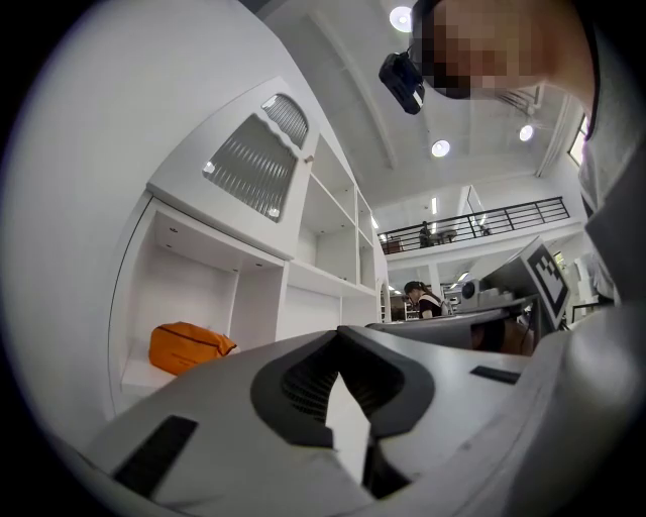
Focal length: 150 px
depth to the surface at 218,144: 21.6 cm.
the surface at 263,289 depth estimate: 33.5 cm.
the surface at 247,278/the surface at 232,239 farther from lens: The surface at 247,278.
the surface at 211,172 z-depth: 20.6 cm.
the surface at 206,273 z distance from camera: 35.5 cm.
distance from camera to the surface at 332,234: 76.3 cm.
